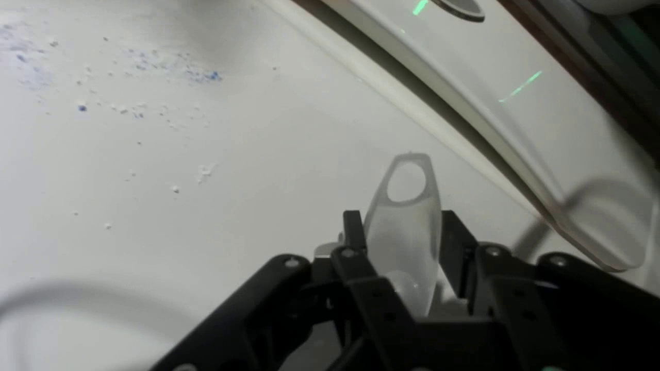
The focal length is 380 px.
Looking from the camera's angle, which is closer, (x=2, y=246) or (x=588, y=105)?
(x=2, y=246)

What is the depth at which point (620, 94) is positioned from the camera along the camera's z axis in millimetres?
324

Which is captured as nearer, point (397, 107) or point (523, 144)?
point (397, 107)

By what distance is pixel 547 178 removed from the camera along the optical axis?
0.795ft

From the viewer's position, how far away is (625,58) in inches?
12.39

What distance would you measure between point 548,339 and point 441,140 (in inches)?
5.81

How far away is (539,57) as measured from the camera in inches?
10.99

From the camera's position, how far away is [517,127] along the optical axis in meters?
0.236

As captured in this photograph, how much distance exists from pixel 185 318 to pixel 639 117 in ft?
1.291

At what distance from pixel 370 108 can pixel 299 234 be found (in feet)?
0.236

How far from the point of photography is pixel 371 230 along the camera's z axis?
0.183 meters

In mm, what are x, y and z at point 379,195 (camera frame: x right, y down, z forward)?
(23, 4, 188)

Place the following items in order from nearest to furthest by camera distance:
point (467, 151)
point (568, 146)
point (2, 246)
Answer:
1. point (2, 246)
2. point (467, 151)
3. point (568, 146)

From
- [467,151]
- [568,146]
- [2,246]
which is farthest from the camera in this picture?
[568,146]

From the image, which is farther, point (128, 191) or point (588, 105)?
point (588, 105)

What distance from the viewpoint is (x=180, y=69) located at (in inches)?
6.48

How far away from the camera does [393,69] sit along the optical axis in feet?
0.686

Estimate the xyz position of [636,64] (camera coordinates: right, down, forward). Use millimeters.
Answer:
(256, -104, 319)

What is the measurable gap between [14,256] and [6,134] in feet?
0.168

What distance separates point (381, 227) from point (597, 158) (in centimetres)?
21.0

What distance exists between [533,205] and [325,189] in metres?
0.144

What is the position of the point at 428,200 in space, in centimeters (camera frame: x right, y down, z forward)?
(4.8, 0.6, 18.9)

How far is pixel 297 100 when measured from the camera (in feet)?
0.587
